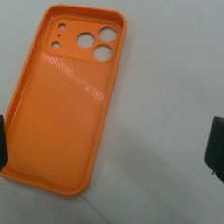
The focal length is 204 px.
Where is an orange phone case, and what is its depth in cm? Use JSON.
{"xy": [66, 112], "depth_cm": 16.3}
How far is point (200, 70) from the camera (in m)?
0.163
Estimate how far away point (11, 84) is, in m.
0.178
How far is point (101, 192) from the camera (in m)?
0.143
